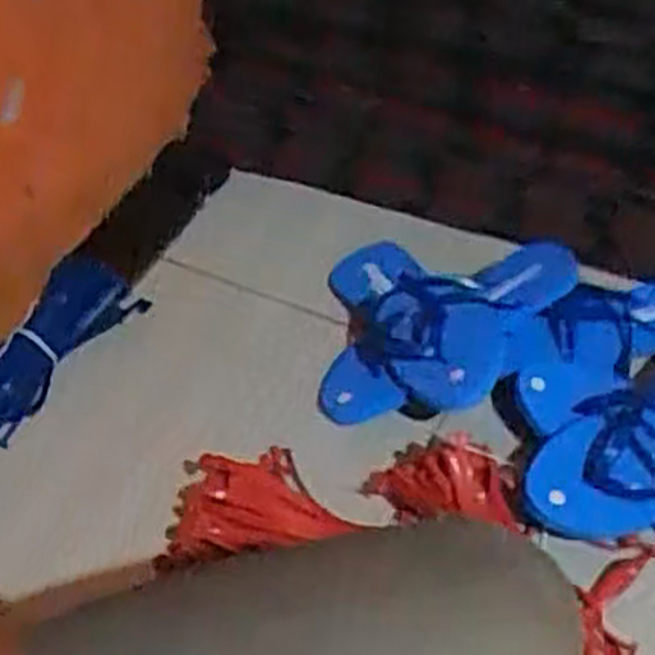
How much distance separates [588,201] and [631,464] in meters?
0.310

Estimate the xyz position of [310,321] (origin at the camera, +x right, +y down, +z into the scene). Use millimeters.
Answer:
(-17, -6, 996)

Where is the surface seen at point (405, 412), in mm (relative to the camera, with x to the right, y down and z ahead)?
(68, 75, 909)

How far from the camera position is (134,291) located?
3.185ft

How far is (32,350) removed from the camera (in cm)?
90.1

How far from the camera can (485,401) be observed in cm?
88.4

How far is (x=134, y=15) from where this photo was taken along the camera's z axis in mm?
946

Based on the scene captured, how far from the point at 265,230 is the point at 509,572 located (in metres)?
0.732

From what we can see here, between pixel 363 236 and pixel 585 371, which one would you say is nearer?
pixel 585 371

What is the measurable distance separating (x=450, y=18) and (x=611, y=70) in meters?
0.186

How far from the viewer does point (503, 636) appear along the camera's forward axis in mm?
372

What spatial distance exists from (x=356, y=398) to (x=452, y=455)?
12.2 centimetres

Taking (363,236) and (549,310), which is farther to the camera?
(363,236)

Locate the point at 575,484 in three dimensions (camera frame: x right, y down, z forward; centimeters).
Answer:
(18.9, 12.0, 80.0)

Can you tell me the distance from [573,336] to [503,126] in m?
0.244

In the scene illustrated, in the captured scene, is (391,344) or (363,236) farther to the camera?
(363,236)

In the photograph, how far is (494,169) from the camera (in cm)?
106.3

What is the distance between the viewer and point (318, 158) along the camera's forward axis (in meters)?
1.174

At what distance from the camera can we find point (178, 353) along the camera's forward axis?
39.16 inches

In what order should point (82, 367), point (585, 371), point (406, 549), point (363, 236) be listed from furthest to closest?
1. point (363, 236)
2. point (82, 367)
3. point (585, 371)
4. point (406, 549)

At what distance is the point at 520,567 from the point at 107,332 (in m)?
0.658

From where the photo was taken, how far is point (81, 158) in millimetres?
960

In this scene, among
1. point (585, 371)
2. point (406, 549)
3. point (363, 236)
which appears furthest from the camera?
point (363, 236)
